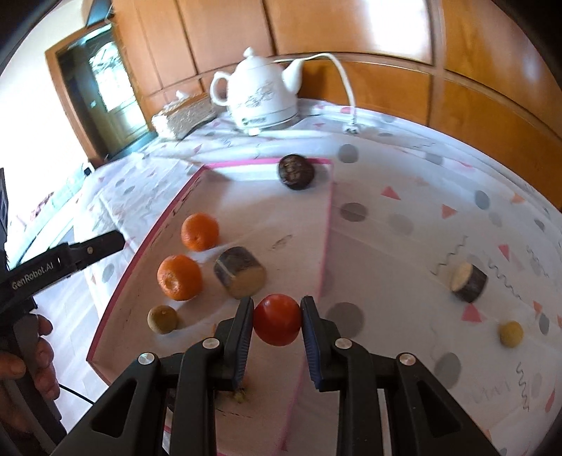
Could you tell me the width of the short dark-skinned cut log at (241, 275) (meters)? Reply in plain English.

To fit around the short dark-skinned cut log at (241, 275), the fingers should spread 0.043 meters.

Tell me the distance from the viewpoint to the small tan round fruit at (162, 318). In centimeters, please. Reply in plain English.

Relative to the camera, the small tan round fruit at (162, 318) sits at a depth of 15.4 centimeters.

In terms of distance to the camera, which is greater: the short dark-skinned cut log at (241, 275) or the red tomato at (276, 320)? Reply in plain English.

Measured from the camera, the farther of the short dark-skinned cut log at (241, 275) and the red tomato at (276, 320) is the short dark-skinned cut log.

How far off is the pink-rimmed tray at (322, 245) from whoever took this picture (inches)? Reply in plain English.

Relative to the camera, the pink-rimmed tray at (322, 245) sits at a depth of 7.9 inches.

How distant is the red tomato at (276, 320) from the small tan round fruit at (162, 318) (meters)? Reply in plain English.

In the real scene, the small tan round fruit at (162, 318) and the red tomato at (276, 320) are separated by 0.110 meters, point to point.

